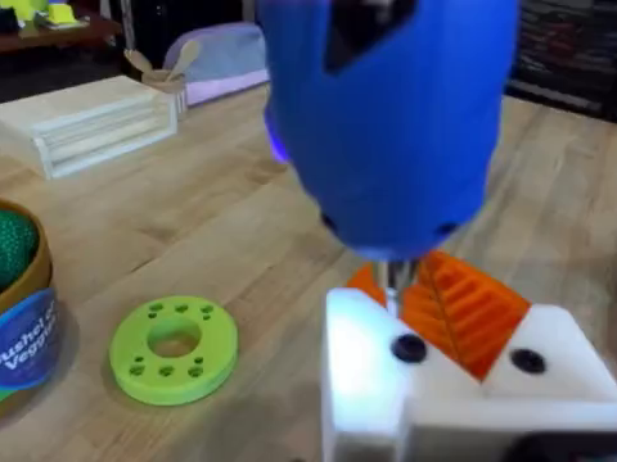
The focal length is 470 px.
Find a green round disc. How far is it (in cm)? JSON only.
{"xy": [165, 379], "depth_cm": 30.8}
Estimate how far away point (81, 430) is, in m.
0.296
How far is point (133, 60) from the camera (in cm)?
61.1
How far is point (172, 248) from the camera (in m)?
0.446
